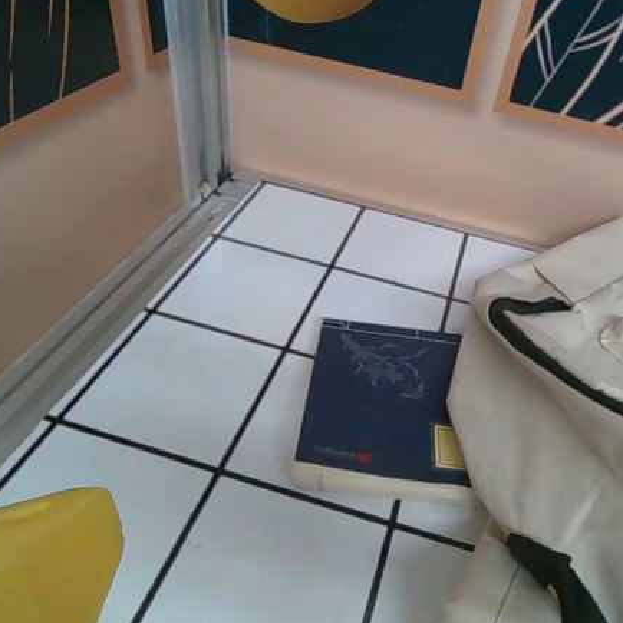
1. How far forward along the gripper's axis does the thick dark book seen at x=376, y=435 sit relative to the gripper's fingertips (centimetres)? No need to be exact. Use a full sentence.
Measured along the approach axis, the fingertips are short of the thick dark book seen at x=376, y=435 by 19 cm.
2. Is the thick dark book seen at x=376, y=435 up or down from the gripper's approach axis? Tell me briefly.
Shift down.
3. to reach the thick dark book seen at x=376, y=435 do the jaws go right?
No.
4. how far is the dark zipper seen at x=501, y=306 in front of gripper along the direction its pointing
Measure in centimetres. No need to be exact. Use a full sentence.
The axial distance from the jaws to the dark zipper seen at x=501, y=306 is 22 cm.
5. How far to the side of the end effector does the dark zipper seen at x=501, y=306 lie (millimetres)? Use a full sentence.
The lateral move that lines the hand up with the dark zipper seen at x=501, y=306 is 59 mm right.
